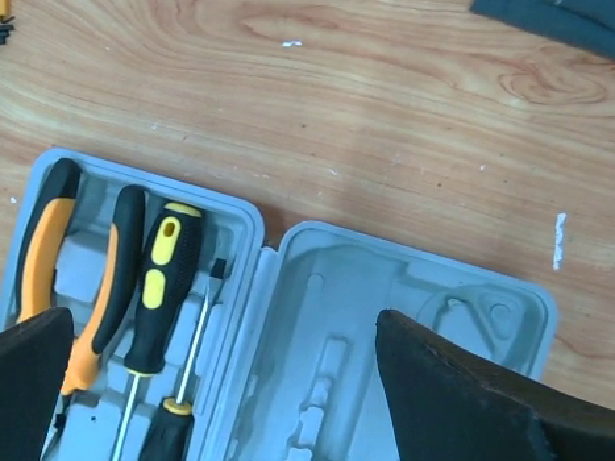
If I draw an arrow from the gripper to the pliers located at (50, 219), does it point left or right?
left

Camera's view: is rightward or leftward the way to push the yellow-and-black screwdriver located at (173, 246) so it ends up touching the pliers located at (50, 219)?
leftward

